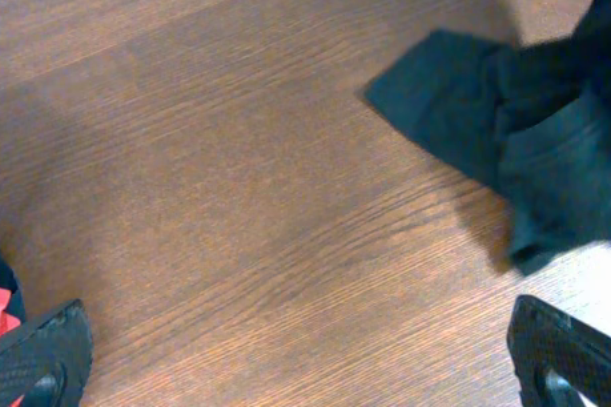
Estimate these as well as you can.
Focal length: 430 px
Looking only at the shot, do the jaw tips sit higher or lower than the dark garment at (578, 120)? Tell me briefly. The jaw tips are lower in the shot.
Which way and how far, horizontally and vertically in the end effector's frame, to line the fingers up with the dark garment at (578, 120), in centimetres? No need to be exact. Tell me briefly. You'd move 20 cm to the right and 3 cm down.
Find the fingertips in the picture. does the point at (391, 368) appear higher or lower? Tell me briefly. In the picture, the point at (391, 368) appears lower than the fingertips.
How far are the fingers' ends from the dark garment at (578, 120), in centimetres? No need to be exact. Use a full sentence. Measured at the fingertips, my distance to the dark garment at (578, 120) is 31 cm.
